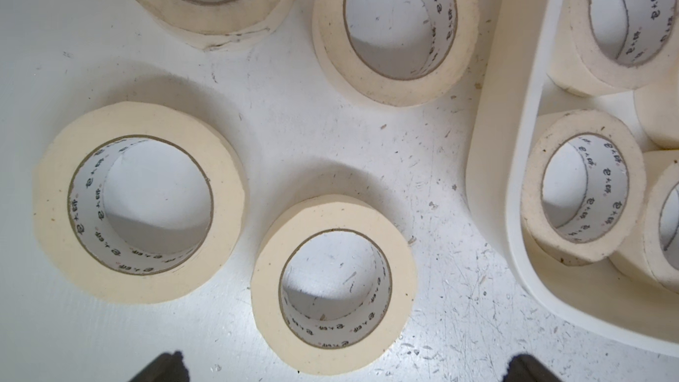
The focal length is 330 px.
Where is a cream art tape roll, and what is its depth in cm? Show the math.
Location: (125, 274)
Edges: (134, 303), (144, 103)
Span in the image = √((144 − 134)² + (303 − 103)²) = 200 px
Actual span ≈ 11.4 cm
Depth = focal length × actual span ÷ span in the image = 330 × 11.4 ÷ 200 = 18.8 cm
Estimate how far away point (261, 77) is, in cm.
24.1
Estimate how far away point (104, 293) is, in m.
0.200
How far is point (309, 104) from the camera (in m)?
0.249
